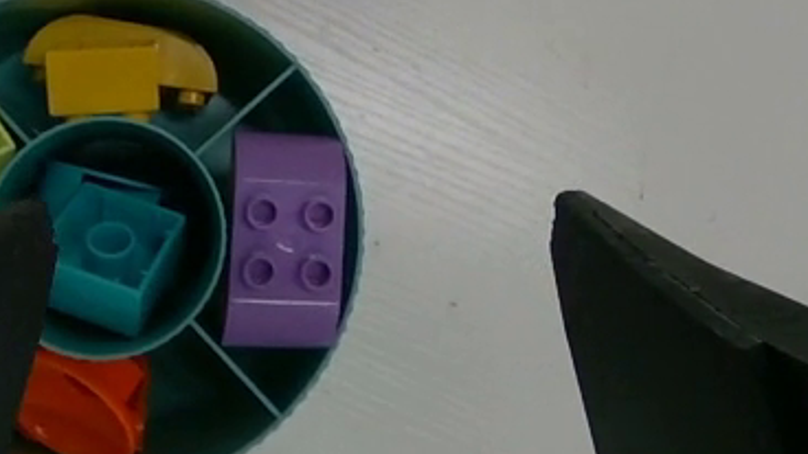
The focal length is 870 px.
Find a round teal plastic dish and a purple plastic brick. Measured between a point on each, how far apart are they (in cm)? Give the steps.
Round teal plastic dish: pixel (218, 398), depth: about 28.6 cm
Purple plastic brick: pixel (290, 178), depth: about 24.5 cm
Offset across the image: about 8.0 cm
Depth offset = 28.6 - 24.5 = 4.1 cm
Total distance = sqrt(offset across the image^2 + depth offset^2) = sqrt(8.0^2 + 4.1^2) = 9.0 cm
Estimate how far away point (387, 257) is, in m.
0.358
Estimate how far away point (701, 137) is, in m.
0.394
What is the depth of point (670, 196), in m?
0.388
